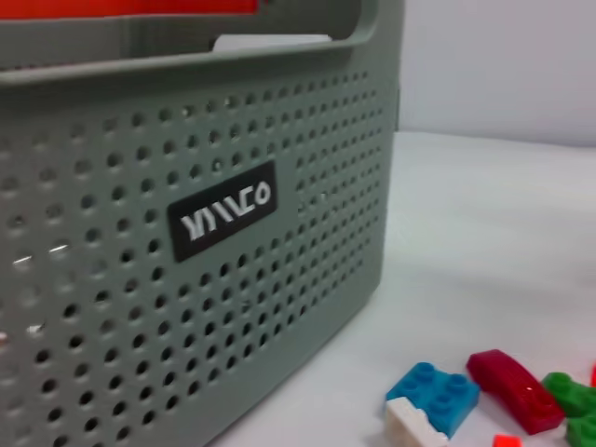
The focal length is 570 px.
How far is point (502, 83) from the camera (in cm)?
78.0
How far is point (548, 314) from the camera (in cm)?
33.9
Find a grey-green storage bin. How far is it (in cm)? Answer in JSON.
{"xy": [193, 197], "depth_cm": 19.6}
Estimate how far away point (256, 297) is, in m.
0.236
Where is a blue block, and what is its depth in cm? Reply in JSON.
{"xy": [448, 396], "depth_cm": 25.1}
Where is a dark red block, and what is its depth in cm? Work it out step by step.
Location: (501, 377)
Endpoints: (477, 353), (554, 427)
Apparent size = sqrt((554 - 477)^2 + (427 - 353)^2) = 107 px
True size ≈ 4.7 cm
Distance = focal length * true size / apparent size = 570 * 4.7 / 107 = 25.0 cm
